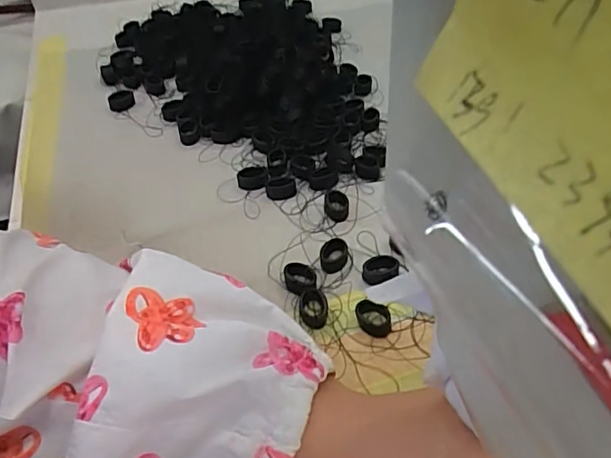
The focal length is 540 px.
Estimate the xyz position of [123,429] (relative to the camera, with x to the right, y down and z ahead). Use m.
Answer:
(-0.063, 0.069, 0.194)

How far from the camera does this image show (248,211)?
0.353 m

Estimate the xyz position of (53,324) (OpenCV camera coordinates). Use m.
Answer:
(-0.101, 0.038, 0.225)

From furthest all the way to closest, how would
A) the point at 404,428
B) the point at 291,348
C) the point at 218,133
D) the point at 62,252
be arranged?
the point at 218,133
the point at 62,252
the point at 291,348
the point at 404,428

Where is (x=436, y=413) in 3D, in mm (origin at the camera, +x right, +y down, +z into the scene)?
(49, 68, 200)

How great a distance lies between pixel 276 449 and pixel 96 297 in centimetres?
9.8

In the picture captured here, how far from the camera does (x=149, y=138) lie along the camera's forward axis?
42.1cm

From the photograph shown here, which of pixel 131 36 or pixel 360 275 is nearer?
pixel 360 275

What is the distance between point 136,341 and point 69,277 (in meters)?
0.054

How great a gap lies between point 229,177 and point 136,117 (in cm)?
11.2

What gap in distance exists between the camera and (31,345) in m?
0.224

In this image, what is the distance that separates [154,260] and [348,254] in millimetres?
123

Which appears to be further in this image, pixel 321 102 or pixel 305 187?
pixel 321 102

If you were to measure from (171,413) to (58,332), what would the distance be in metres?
0.063

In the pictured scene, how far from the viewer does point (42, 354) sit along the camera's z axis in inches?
8.73

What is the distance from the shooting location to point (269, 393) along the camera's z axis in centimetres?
20.3

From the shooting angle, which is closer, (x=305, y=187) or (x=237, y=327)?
(x=237, y=327)

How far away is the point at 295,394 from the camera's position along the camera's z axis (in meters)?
0.206

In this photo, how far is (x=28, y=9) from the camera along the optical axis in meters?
0.747

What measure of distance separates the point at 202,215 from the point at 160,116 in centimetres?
11.8

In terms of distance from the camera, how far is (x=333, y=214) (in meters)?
0.343

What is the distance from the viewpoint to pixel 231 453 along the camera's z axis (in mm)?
198

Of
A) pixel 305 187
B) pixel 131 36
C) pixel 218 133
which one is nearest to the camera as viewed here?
pixel 305 187
